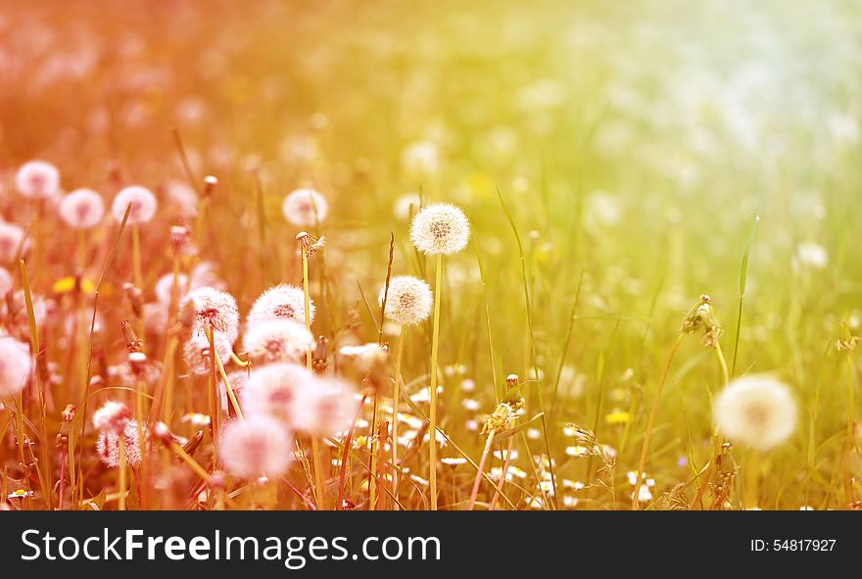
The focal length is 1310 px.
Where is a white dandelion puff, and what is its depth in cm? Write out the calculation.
Pixel: (756, 411)
Opposite edges: (715, 404), (795, 419)
Size in the image = sqrt((795 - 715)^2 + (419 - 404)^2) = 81 px
Actual size: about 5.2 cm
Distance = focal length * actual size / size in the image = 1310 * 5.2 / 81 = 84.1 cm
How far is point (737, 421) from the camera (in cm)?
82.5
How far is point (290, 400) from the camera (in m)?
0.811
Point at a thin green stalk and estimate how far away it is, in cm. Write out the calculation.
Pixel: (434, 385)
Opposite edges: (432, 508), (438, 256)
Size in the image = sqrt((438 - 432)^2 + (508 - 256)^2) = 252 px
Actual size: about 18.0 cm
Distance = focal length * actual size / size in the image = 1310 * 18.0 / 252 = 93.6 cm
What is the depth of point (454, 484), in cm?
110.9
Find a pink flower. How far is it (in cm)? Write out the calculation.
Pixel: (256, 448)
Opposite edges: (221, 447), (291, 448)
Size in the image = sqrt((291 - 221)^2 + (448 - 447)^2) = 70 px
Actual size: about 4.2 cm
Distance = focal length * actual size / size in the image = 1310 * 4.2 / 70 = 78.6 cm
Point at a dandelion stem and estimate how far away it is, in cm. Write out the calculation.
Pixel: (308, 365)
Opposite edges: (302, 244), (319, 508)
Size in the image = sqrt((319 - 302)^2 + (508 - 244)^2) = 265 px
Actual size: about 17.5 cm
Distance = focal length * actual size / size in the image = 1310 * 17.5 / 265 = 86.5 cm
